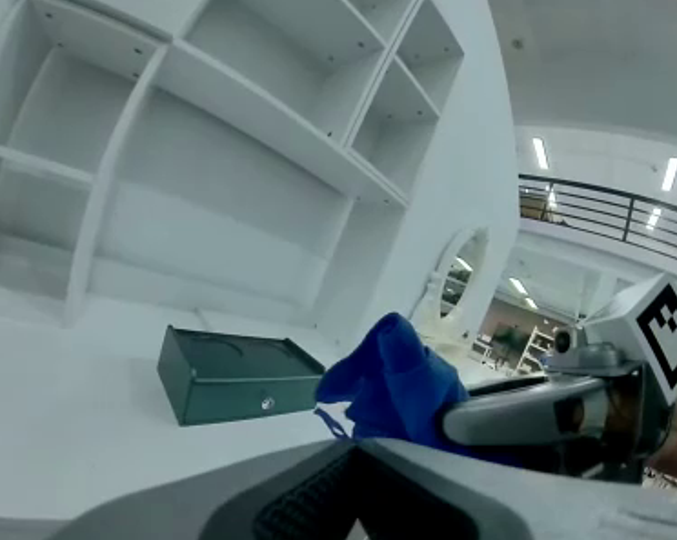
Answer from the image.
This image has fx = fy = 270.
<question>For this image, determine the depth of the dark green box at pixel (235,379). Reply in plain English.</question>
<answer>0.336 meters, roughly.</answer>
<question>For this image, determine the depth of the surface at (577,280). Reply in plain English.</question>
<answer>3.340 meters, roughly.</answer>
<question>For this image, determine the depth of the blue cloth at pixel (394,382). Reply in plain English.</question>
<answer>0.142 meters, roughly.</answer>
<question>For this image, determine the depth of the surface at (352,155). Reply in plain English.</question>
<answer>0.638 meters, roughly.</answer>
